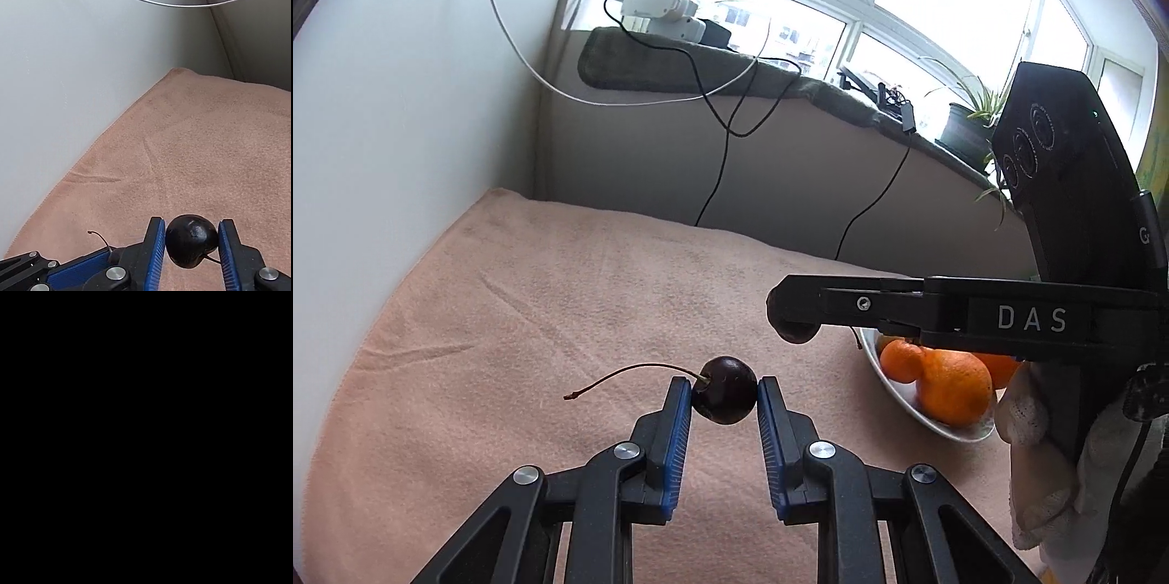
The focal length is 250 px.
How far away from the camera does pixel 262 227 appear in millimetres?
180

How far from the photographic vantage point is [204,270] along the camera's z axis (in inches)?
7.24

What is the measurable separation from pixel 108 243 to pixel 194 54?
34.9 centimetres

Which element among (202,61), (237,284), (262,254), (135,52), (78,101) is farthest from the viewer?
(202,61)

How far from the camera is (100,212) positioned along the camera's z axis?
11.20 inches

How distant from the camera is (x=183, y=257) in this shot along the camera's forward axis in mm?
108

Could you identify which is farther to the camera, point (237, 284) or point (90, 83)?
point (90, 83)

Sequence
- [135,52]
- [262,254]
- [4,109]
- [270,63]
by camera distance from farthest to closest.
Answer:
[270,63] > [135,52] > [4,109] > [262,254]

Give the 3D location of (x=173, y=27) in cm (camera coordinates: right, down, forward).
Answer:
(4.1, -19.7, 38.8)

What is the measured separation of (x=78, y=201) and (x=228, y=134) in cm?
20.2

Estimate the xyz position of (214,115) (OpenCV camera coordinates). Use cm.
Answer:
(8.3, -3.7, 29.5)

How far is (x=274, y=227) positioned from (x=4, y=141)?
0.31 meters

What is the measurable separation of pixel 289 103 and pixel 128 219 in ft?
0.72

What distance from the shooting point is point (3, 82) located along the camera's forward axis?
0.26 meters

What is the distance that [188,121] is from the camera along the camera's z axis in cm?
31.3

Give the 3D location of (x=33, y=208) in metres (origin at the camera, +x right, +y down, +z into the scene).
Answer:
(-0.164, 0.085, 0.329)

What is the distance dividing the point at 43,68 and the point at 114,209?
193mm

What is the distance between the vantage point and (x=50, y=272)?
0.14 meters

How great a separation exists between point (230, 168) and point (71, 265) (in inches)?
6.65

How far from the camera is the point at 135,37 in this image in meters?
0.35

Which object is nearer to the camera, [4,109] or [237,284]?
[237,284]

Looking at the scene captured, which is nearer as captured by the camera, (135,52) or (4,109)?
(4,109)

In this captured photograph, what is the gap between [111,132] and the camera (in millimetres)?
367
